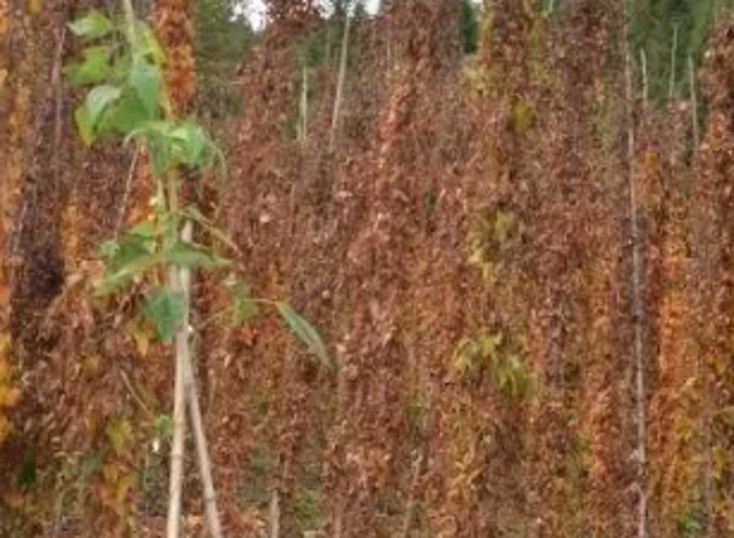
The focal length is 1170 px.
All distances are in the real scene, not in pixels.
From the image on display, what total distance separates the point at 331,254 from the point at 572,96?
246 centimetres

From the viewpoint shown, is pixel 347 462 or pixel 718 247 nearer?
pixel 347 462

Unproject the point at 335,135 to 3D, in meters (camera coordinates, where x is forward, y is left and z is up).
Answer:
(10.98, 0.30, 1.27)

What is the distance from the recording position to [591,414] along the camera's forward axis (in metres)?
9.16

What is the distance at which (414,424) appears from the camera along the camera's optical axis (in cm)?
1018

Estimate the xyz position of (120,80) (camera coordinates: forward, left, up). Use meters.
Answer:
(1.66, 0.36, 0.27)

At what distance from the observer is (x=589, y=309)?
10.0 metres

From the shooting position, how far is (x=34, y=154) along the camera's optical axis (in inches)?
238

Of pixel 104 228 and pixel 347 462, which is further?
pixel 104 228

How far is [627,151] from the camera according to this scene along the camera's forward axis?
7.82m

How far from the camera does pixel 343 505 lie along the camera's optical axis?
20.7 ft

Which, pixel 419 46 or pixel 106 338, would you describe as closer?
pixel 106 338

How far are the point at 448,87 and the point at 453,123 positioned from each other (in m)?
0.45

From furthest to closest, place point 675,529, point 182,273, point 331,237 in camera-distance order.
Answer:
point 675,529
point 331,237
point 182,273

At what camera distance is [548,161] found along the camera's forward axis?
27.2 ft

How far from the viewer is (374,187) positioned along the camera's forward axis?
20.6 feet

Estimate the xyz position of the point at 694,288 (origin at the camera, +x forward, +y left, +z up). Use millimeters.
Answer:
(9972, -2763, -156)

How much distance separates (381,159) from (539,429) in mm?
3335

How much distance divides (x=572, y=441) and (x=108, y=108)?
8.88 metres

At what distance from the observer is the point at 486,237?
18.1 feet

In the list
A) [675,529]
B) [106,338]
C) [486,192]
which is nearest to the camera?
[106,338]

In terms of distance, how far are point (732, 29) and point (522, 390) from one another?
3960 millimetres

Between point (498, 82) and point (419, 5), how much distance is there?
67 centimetres
